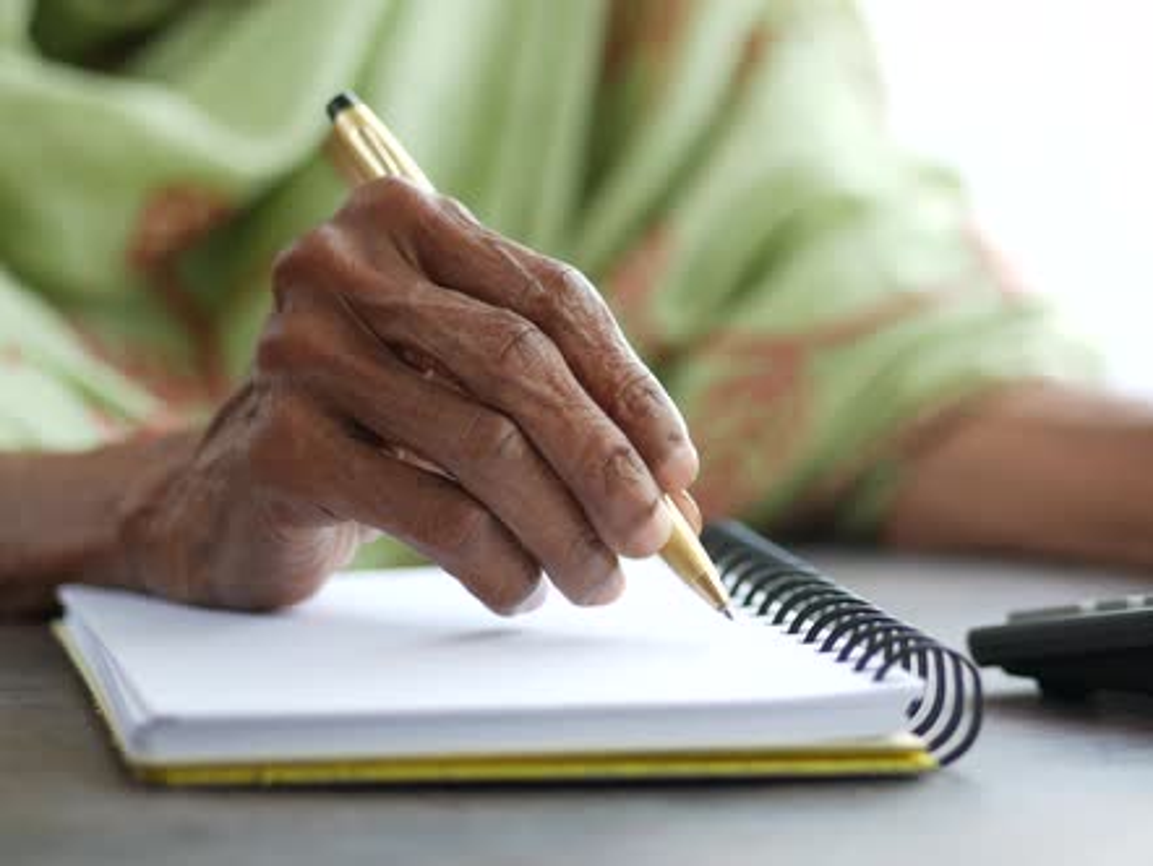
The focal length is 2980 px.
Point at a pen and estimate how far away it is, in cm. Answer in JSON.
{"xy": [395, 160], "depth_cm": 63.4}
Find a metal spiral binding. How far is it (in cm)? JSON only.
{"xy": [851, 635], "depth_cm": 55.6}
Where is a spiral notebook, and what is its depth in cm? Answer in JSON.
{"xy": [525, 682], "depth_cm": 53.1}
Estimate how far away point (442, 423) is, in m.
0.571
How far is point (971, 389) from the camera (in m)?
0.940
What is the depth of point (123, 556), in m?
0.664
